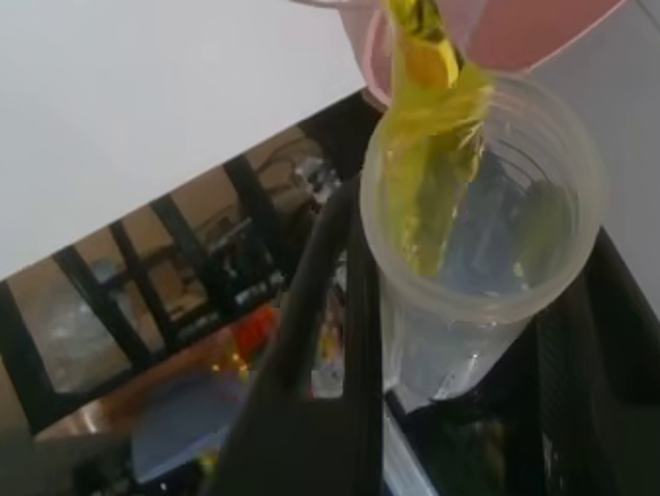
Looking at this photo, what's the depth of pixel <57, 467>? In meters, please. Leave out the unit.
3.520

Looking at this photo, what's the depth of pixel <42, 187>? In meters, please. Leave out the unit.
0.305

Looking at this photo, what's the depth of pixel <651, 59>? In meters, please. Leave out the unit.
0.403

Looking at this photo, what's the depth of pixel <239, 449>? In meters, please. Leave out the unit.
0.077

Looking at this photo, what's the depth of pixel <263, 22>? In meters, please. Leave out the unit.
0.274

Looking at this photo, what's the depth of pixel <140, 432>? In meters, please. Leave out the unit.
0.923

